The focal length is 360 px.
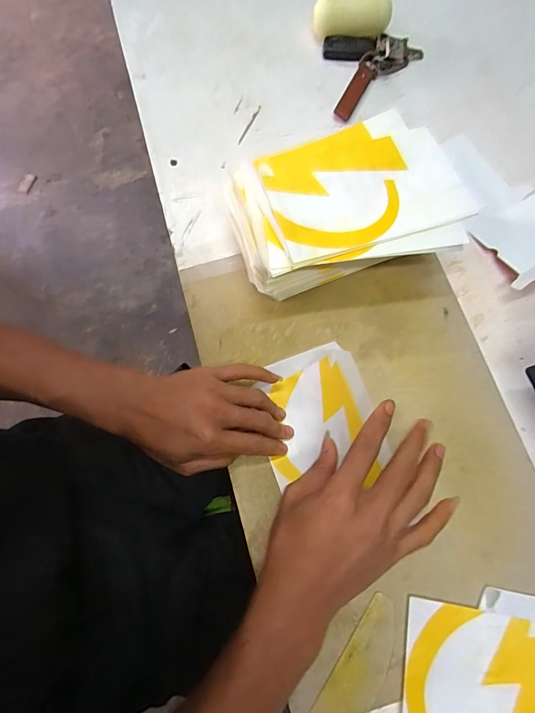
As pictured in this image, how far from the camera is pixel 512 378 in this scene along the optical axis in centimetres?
36.5

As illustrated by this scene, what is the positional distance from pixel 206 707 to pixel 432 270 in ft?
1.386

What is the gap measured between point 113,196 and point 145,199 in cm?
12.3

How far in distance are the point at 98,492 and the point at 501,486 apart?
15.51 inches

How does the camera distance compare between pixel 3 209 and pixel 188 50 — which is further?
pixel 3 209

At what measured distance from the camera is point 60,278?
119.9 centimetres

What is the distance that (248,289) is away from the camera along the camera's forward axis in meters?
0.396

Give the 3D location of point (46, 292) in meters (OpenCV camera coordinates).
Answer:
(-0.746, -0.217, 1.208)

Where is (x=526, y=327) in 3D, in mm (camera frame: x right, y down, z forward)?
(273, -31, 377)

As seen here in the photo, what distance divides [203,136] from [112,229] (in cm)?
92.1

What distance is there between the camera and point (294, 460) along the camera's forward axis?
0.349 metres

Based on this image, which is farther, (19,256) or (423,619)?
(19,256)

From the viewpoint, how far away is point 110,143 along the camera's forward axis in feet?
4.281

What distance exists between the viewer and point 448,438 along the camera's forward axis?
0.348 metres

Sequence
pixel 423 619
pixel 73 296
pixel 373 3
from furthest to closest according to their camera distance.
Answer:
pixel 73 296
pixel 373 3
pixel 423 619

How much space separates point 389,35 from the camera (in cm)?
44.3

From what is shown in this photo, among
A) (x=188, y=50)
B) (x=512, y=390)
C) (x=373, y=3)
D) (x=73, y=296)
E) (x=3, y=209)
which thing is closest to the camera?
(x=512, y=390)

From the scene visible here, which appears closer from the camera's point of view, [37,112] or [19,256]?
[19,256]

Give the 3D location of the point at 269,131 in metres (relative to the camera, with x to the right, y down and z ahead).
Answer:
(0.002, -0.283, 0.449)

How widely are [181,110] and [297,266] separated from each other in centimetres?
31.3

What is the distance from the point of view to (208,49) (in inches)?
18.48

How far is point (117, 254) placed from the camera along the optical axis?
1.193 metres

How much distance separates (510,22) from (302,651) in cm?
72.2
